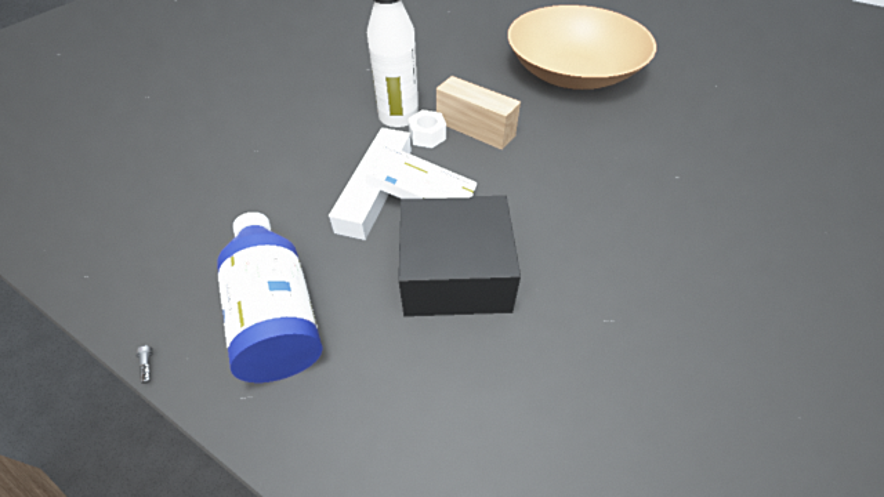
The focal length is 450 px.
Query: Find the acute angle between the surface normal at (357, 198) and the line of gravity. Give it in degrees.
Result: About 0°.
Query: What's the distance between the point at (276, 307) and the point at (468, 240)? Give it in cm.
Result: About 15.2 centimetres.
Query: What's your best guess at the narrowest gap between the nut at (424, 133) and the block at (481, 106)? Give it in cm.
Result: About 0.7 centimetres.
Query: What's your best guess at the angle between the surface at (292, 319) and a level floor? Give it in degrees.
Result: About 38°.
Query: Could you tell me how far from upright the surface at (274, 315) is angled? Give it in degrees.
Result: About 74°.
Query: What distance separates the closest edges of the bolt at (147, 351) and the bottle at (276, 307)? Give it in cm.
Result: About 6.8 centimetres.
